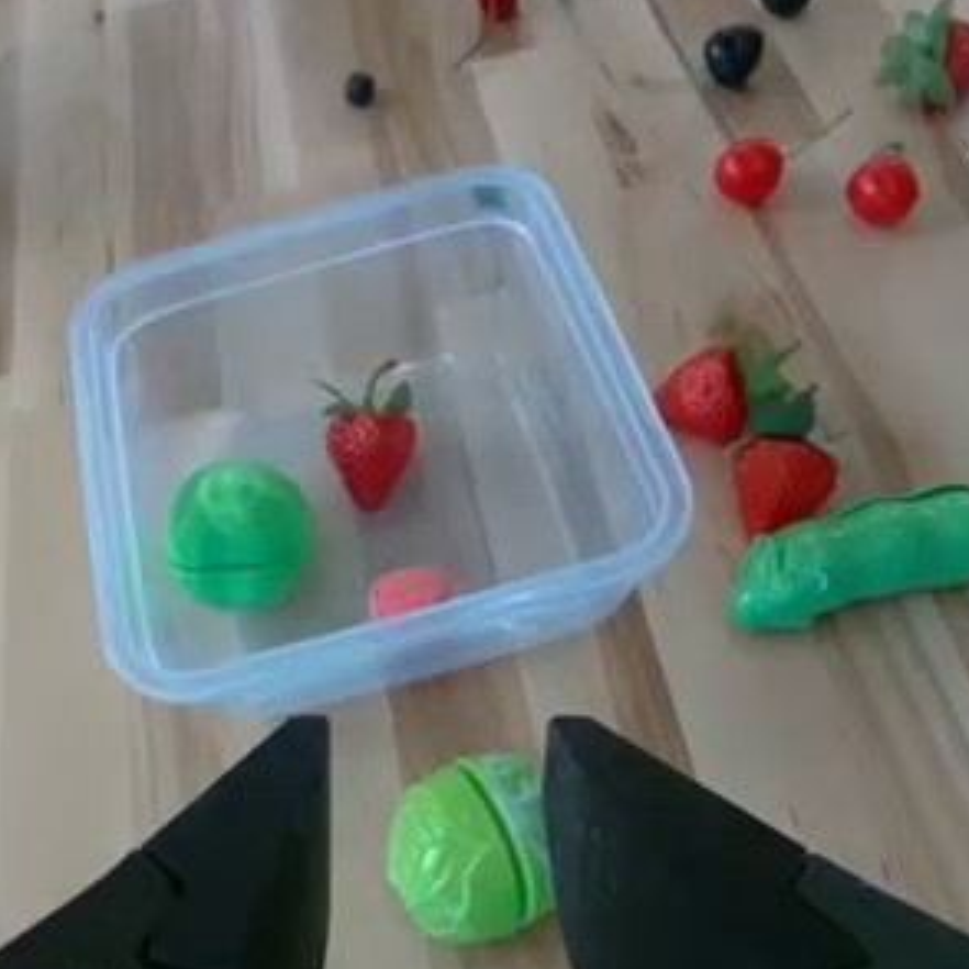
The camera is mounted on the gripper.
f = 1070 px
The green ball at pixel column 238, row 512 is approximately 4.7 centimetres in width.
